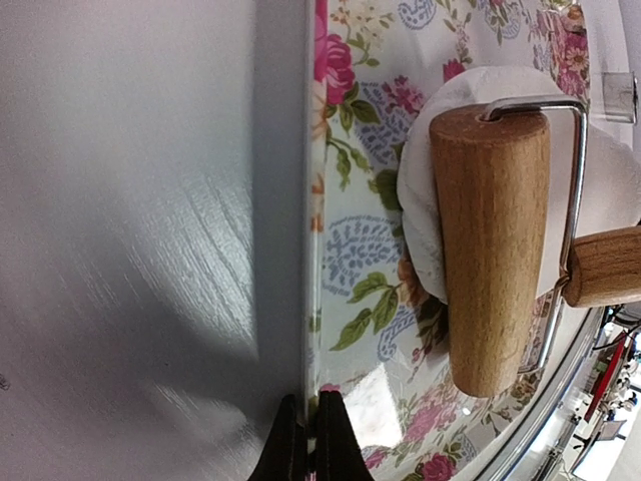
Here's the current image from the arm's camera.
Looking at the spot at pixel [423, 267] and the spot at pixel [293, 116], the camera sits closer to the spot at pixel [293, 116].
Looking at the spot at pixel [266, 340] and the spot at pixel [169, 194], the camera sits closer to the spot at pixel [169, 194].
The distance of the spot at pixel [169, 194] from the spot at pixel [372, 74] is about 0.061 metres.
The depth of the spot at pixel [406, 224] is 0.101 metres.
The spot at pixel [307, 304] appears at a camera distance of 0.088 metres.
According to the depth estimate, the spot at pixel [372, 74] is 0.085 metres from the camera.
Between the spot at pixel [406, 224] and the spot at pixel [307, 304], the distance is 0.039 metres.
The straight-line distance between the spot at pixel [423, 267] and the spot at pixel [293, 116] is 0.063 metres.
